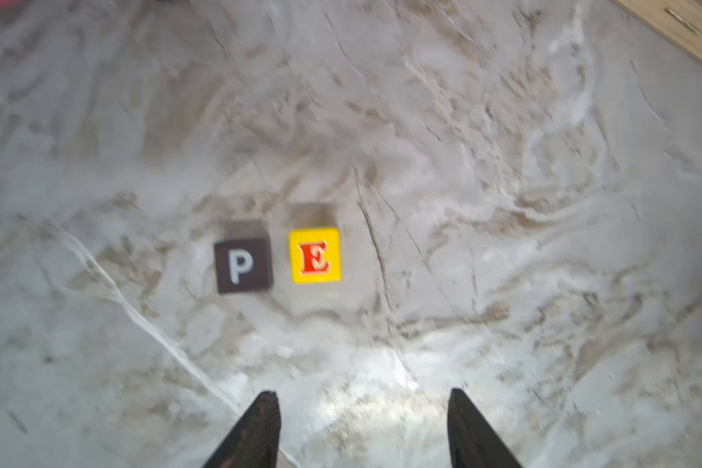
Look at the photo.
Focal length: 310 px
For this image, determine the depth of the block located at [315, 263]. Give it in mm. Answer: The depth is 182 millimeters.
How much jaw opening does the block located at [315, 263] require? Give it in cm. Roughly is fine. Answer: 3 centimeters, roughly.
